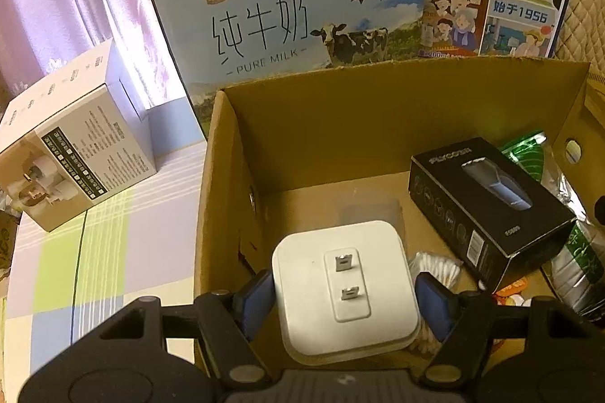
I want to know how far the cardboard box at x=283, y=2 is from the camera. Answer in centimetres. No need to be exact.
~26 cm

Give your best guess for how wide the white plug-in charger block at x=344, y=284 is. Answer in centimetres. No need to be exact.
~6 cm

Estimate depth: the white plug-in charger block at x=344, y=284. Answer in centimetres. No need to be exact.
~13 cm

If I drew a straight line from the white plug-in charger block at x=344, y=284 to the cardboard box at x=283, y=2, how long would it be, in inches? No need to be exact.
~10 in

